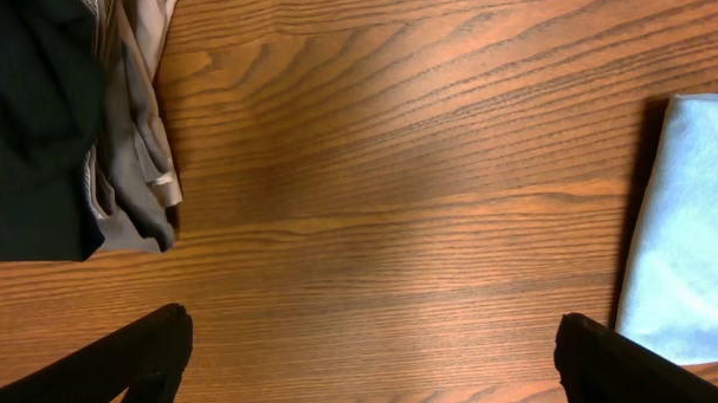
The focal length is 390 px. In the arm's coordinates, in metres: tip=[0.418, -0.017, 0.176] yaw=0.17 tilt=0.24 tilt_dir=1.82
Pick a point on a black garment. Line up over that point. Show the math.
Black garment: at (50, 79)
Going straight down, the gripper lands at: (380, 183)
Gap right in the image ≈ -0.130 m
Gap up in the image ≈ 0.063 m
Image right, in the arm's axes = (cos(yaw), sin(yaw)) = (cos(0.17), sin(0.17)) = (0.986, 0.169)
Image up, in the arm's axes = (-sin(yaw), cos(yaw)) = (-0.169, 0.986)
Move = gap right × image right + gap up × image up = -0.130 × (0.986, 0.169) + 0.063 × (-0.169, 0.986) = (-0.139, 0.040) m
New position = tip + move = (0.418, -0.017) + (-0.139, 0.040) = (0.279, 0.023) m
Length of the move = √((-0.139)² + 0.040²) = 0.145 m
Lined up to begin with (within 0.02 m)? 0.145 ≥ 0.02, so no
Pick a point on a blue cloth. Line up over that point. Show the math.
Blue cloth: at (686, 301)
Going straight down, the gripper lands at: (380, 183)
Gap right in the image ≈ 0.234 m
Gap up in the image ≈ -0.088 m
Image right, in the arm's axes = (cos(yaw), sin(yaw)) = (cos(0.17), sin(0.17)) = (0.986, 0.169)
Image up, in the arm's axes = (-sin(yaw), cos(yaw)) = (-0.169, 0.986)
Move = gap right × image right + gap up × image up = 0.234 × (0.986, 0.169) + (-0.088) × (-0.169, 0.986) = (0.246, -0.047) m
New position = tip + move = (0.418, -0.017) + (0.246, -0.047) = (0.664, -0.064) m
Length of the move = √(0.246² + (-0.047)²) = 0.250 m
Lined up to begin with (within 0.02 m)? 0.250 ≥ 0.02, so no
